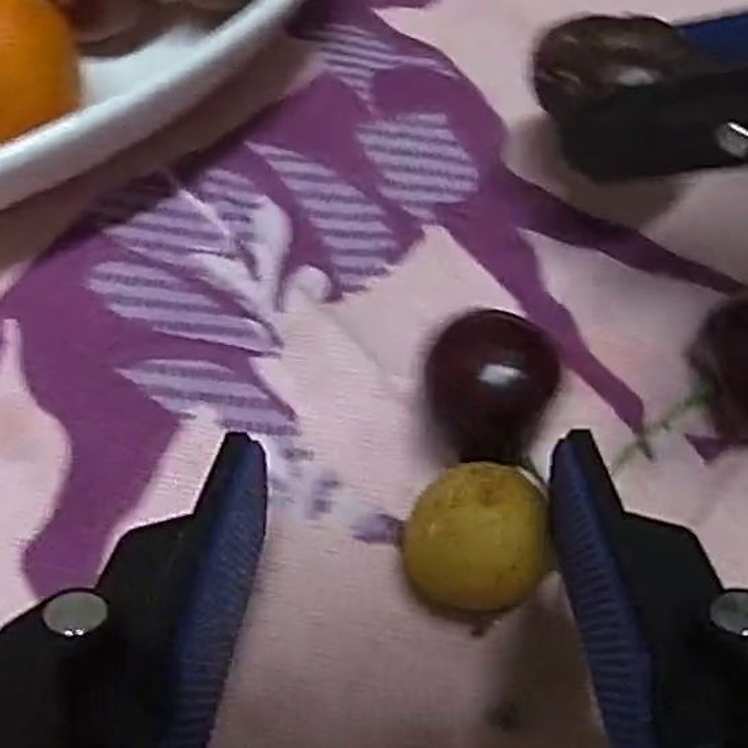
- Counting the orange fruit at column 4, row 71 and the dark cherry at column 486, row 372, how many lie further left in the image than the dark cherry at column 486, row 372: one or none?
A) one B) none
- A
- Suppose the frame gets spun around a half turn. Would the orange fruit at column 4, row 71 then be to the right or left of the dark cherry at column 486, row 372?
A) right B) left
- A
